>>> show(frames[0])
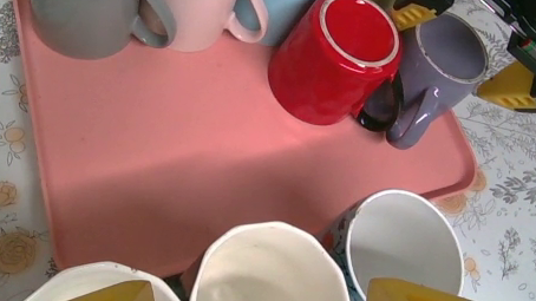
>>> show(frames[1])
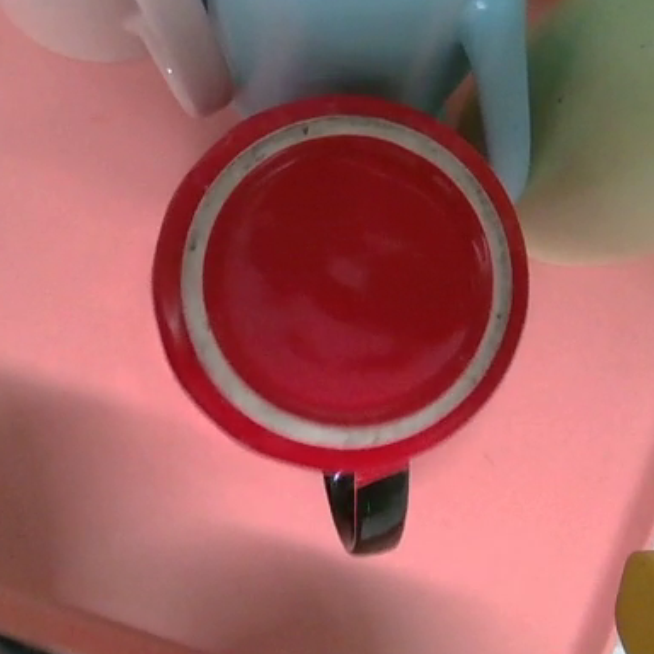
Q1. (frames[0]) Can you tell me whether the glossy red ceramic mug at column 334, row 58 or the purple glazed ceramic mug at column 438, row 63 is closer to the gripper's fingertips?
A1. glossy red ceramic mug

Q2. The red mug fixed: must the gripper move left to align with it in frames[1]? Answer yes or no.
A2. no

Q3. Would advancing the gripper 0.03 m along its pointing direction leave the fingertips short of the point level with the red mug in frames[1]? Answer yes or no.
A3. yes

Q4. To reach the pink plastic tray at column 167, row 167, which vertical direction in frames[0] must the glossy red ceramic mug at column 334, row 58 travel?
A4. down

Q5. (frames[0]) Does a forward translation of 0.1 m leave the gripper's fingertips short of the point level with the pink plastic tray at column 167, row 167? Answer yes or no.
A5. yes

